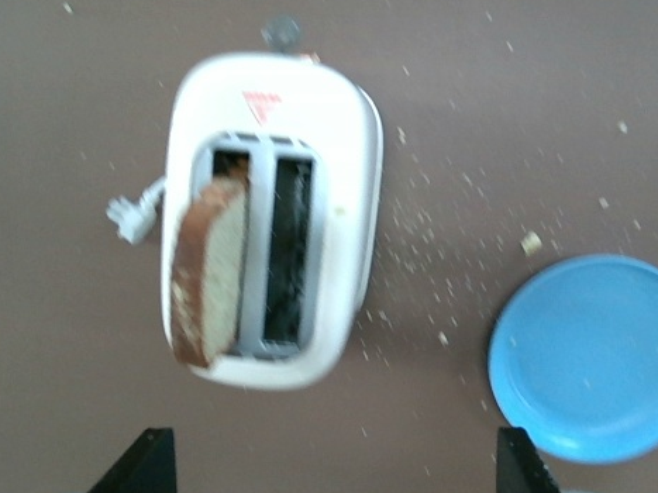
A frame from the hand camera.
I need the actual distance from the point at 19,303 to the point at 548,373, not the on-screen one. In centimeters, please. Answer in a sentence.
In the real scene, the point at 19,303 and the point at 548,373 are separated by 52.7 cm, point to point.
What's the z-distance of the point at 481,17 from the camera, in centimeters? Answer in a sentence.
In this image, the depth of the point at 481,17 is roughly 46.4 cm.
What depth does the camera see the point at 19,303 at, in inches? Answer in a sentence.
Relative to the camera, the point at 19,303 sits at a depth of 22.5 in.
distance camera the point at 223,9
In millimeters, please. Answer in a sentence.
The distance between the lens and the point at 223,9 is 491 mm.
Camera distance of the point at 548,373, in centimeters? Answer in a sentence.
From the viewpoint of this photo, the point at 548,373 is 50.9 cm away.
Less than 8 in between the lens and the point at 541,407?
Nope.
